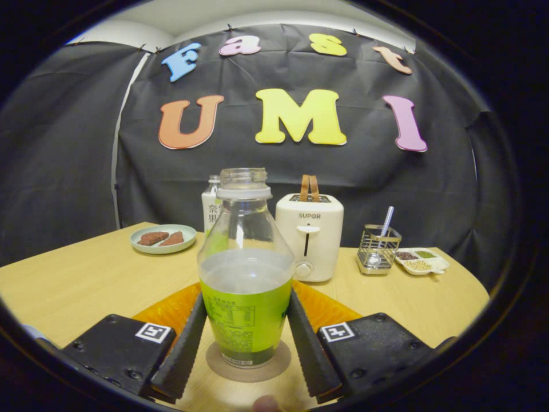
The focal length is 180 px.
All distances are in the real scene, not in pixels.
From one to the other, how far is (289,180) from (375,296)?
46.5 centimetres

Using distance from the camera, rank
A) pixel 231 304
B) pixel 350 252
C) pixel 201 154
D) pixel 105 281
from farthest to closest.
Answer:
pixel 201 154
pixel 350 252
pixel 105 281
pixel 231 304

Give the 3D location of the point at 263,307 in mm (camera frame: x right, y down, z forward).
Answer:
(-4, 71, 96)

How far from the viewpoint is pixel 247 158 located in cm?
60.8

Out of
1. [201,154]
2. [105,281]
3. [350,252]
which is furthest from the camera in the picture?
[201,154]

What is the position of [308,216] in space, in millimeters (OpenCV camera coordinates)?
(61, 20, 326)

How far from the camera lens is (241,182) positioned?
0.10 metres

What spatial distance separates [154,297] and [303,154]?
604 millimetres

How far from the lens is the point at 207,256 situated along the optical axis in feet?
0.33

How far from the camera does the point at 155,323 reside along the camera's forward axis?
0.06 metres

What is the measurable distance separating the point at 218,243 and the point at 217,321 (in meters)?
0.07

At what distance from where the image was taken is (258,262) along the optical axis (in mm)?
98

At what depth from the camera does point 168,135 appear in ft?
2.03

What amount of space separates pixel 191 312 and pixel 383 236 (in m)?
0.40

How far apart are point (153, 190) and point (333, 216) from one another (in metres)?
0.69

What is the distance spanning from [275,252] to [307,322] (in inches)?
2.10

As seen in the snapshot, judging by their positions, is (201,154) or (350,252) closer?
(350,252)

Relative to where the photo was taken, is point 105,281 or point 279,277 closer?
point 279,277

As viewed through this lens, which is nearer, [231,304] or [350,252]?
[231,304]

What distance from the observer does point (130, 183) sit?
656 mm

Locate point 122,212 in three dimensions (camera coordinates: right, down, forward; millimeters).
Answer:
(-747, 34, 685)

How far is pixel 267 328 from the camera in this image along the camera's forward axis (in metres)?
0.10

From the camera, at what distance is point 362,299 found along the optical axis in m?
0.27
